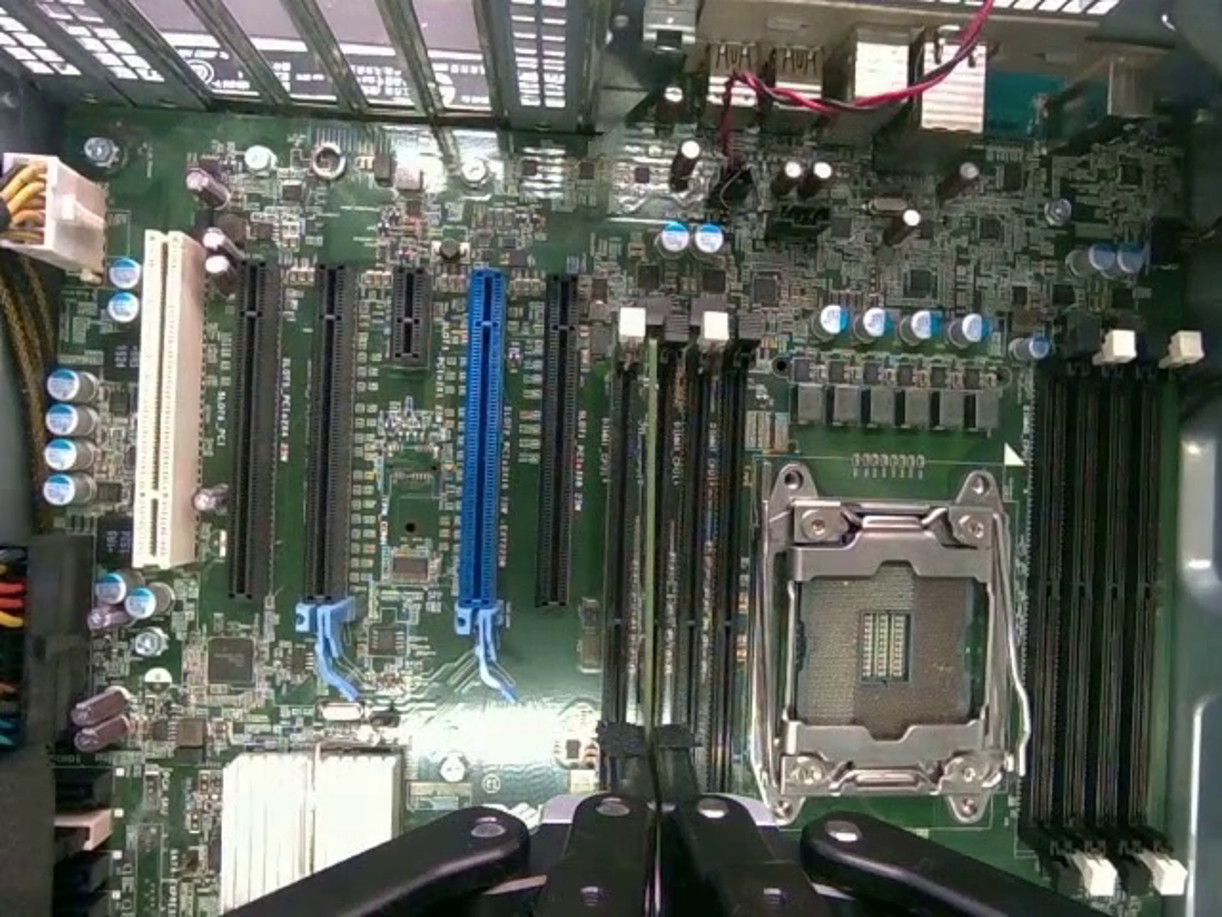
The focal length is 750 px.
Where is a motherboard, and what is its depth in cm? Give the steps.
Location: (403, 476)
Edges: (54, 514), (1165, 514)
Size in pixels = 1165 - 54 = 1111 px
Actual size ≈ 31.6 cm
Depth = focal length * actual size / size in pixels = 750 * 31.6 / 1111 = 21.3 cm
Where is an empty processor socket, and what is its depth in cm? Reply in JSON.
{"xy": [886, 650], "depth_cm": 21.6}
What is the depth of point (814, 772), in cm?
21.3
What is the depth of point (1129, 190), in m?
0.225
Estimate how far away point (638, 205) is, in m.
0.214
